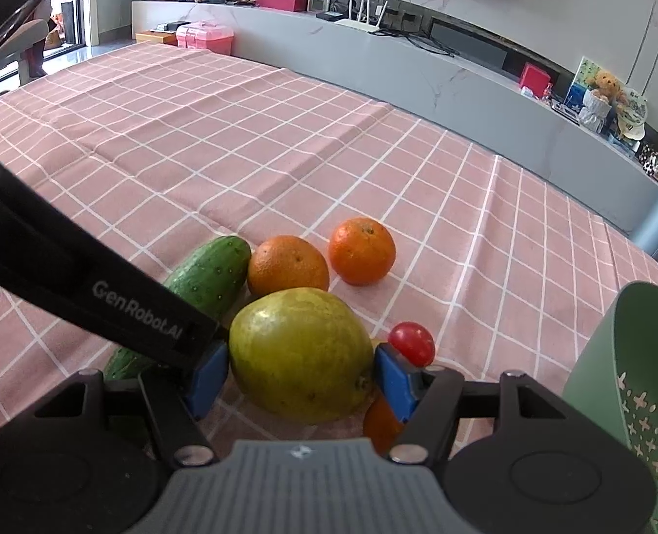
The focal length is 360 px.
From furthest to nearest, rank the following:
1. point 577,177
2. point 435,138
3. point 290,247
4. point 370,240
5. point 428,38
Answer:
point 428,38 → point 577,177 → point 435,138 → point 370,240 → point 290,247

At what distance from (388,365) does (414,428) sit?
0.048 m

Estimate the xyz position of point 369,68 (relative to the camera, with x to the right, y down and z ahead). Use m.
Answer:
(0.196, -0.883, 1.459)

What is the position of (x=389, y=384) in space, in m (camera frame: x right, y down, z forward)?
(0.020, 0.038, 0.112)

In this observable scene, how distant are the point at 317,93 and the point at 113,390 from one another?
1.507 feet

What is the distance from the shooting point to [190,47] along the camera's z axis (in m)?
1.559

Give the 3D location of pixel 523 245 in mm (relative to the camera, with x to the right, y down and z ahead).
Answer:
(181, -20, 306)

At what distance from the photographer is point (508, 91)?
4.056 feet

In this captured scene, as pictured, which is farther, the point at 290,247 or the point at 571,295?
the point at 571,295

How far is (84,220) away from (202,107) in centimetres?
21.4

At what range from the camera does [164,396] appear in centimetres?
7.4

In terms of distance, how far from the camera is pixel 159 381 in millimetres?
83

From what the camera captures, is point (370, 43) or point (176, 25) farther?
point (176, 25)

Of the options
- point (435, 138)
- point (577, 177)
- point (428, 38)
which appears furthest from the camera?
point (428, 38)

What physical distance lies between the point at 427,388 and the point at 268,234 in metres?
0.179

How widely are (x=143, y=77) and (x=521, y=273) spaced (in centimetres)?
53.4

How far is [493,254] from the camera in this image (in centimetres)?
28.6

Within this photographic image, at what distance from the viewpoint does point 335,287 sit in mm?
230

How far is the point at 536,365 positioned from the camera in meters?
0.215

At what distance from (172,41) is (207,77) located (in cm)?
165.4

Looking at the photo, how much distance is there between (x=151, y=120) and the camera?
0.338m

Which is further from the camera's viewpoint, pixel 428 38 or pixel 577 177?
pixel 428 38

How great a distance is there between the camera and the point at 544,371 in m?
0.212
